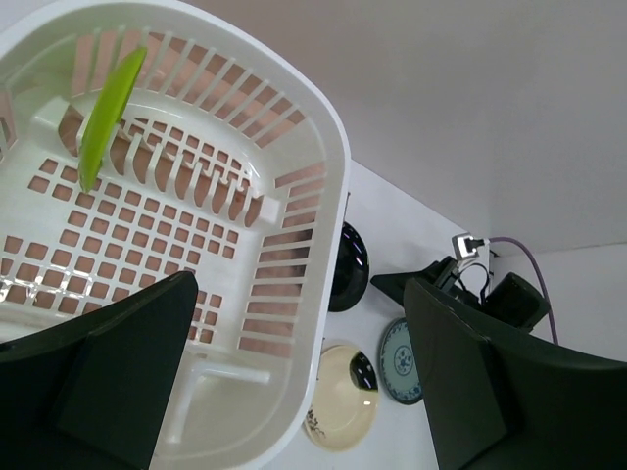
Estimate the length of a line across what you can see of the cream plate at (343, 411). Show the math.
Physical size ≈ 15.3 cm
Opposite edges: (331, 451), (358, 348)
Apparent size = √((358 − 331)² + (451 − 348)²) = 106 px
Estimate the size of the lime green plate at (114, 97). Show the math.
Physical size ≈ 12.1 cm
Opposite edges: (79, 180), (132, 52)
Apparent size = √((132 − 79)² + (180 − 52)²) = 139 px
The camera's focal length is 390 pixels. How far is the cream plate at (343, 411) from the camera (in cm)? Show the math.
Depth = focal length × physical size ÷ apparent size = 390 × 15.3 ÷ 106 = 56.3 cm
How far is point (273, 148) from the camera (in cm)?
51.8
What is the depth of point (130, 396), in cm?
10.0
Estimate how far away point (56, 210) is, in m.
0.392
